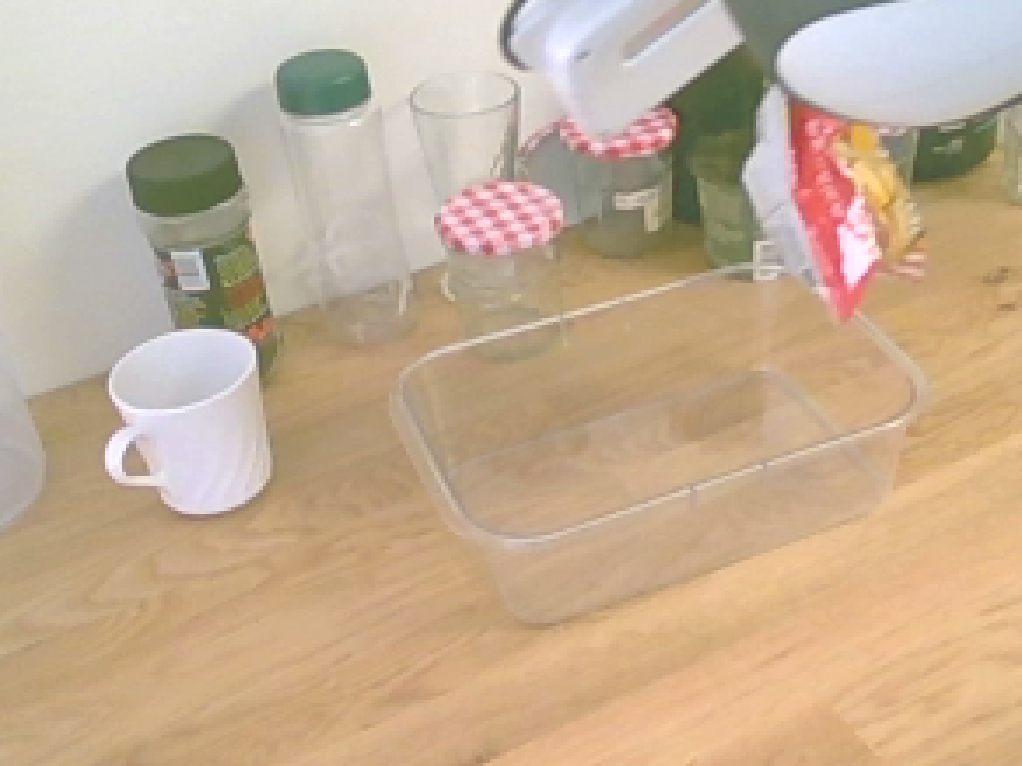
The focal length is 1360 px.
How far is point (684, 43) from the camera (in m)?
0.549
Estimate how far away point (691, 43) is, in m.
0.552
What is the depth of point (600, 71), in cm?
53.4
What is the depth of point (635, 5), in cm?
51.1
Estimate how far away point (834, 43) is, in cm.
35.0
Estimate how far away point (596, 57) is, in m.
0.524
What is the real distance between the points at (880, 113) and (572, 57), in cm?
17.8
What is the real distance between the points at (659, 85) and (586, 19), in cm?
6.2
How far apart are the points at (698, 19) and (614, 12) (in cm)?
4.6
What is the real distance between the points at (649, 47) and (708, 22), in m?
0.027
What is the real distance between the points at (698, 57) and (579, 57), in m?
0.065
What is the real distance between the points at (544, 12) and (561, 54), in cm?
2.0
